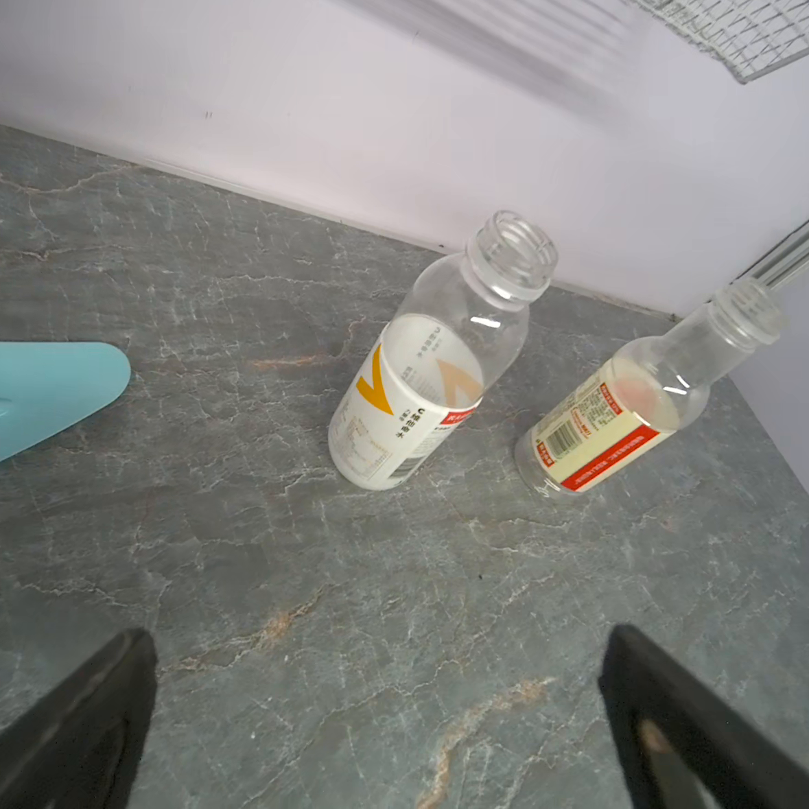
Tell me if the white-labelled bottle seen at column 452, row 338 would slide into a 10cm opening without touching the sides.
yep

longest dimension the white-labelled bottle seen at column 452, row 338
about 17.7cm

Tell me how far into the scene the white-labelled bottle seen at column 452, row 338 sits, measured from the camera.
about 22.1cm

